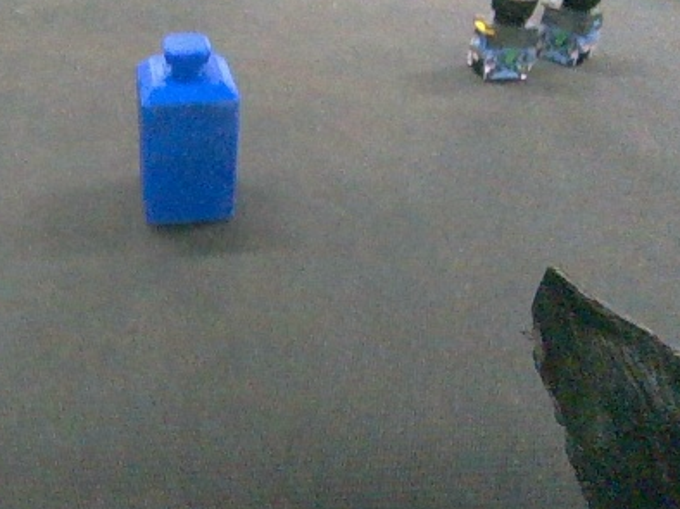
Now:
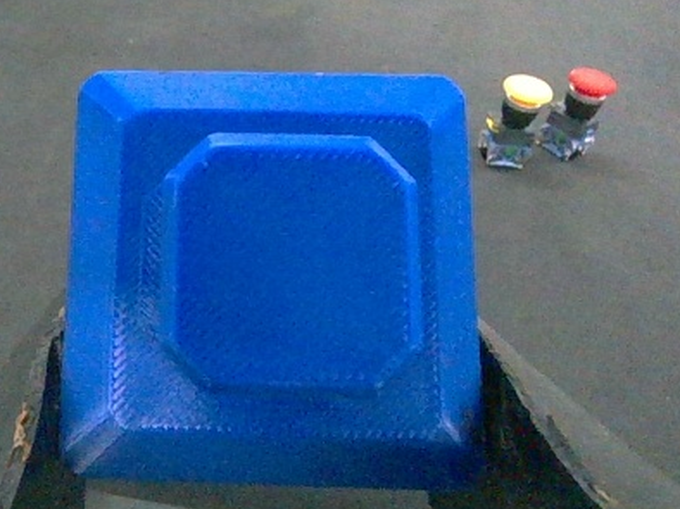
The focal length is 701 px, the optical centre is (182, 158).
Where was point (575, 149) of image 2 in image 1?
[582, 49]
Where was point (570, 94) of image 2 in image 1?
out of view
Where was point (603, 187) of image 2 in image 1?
[628, 85]
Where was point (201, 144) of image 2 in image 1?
moved
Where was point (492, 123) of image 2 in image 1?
[483, 24]
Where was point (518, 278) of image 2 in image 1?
[575, 190]
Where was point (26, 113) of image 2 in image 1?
out of view
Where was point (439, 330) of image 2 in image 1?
moved
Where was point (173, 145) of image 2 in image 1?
moved
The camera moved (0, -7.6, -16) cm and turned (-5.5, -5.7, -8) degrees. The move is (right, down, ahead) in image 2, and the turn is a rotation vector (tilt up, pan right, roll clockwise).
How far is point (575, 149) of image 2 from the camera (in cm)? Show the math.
Match in image 1: (582, 49)
Lens distortion: small
With the camera's turn undone = (582, 49) rotated by (5.5, 5.7, 8) degrees = (706, 36)
Shift in x = 706 - 575 = 131 px
Pixels from centre = 706 - 182 = 524 px
Depth = (focal length * move right - pixels from centre * move ahead) / shift = (701 * 0 - 524 * (-16)) / 131 = (0 - (-8384)) / 131 = 8384 / 131 = 64.0 cm
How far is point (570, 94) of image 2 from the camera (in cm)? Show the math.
Match in image 1: out of view, so can't triangulate
Depth ≈ 62.2 cm
